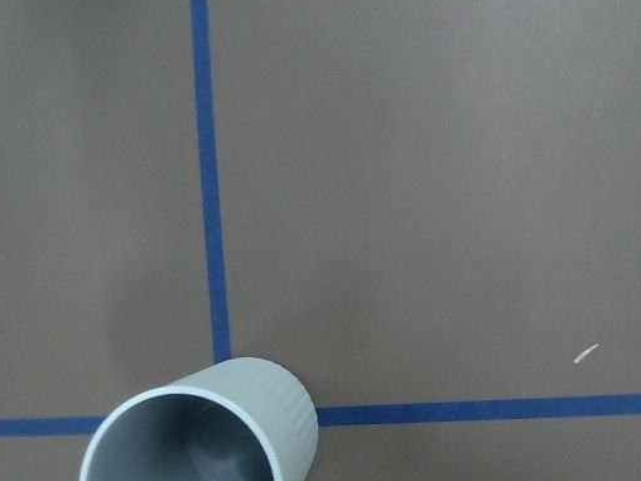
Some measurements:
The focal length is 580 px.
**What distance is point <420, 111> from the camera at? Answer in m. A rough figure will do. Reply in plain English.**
0.31m from the camera.

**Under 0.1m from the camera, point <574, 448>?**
No

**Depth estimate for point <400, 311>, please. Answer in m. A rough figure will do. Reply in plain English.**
I'd estimate 0.31m.

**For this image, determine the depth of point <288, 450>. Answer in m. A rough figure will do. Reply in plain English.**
About 0.24m.

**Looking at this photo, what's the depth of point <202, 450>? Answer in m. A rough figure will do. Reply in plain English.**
It's about 0.32m away.

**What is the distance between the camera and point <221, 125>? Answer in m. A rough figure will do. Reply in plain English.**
Estimated at 0.33m.

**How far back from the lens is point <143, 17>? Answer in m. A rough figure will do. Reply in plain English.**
Approximately 0.34m.

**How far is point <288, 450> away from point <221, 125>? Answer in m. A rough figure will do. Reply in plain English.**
~0.18m

